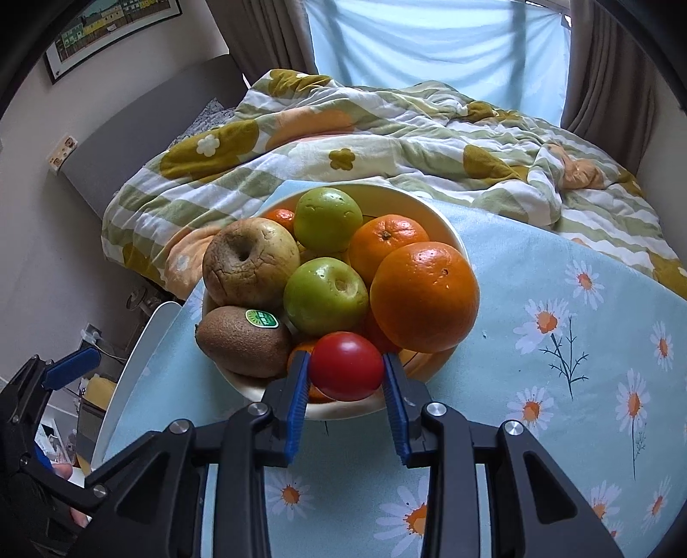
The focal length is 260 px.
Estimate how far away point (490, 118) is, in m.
0.69
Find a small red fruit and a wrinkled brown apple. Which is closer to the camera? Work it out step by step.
Small red fruit: pixel (345, 365), depth ≈ 10.6 cm
Wrinkled brown apple: pixel (249, 262), depth ≈ 16.1 cm
Compare the depths: 10.6 < 16.1
Answer: small red fruit
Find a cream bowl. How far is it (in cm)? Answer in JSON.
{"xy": [448, 234], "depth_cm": 18.1}
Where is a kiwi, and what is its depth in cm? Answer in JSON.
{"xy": [240, 343], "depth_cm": 14.4}
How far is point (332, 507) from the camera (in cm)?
12.8
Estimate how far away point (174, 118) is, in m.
0.82
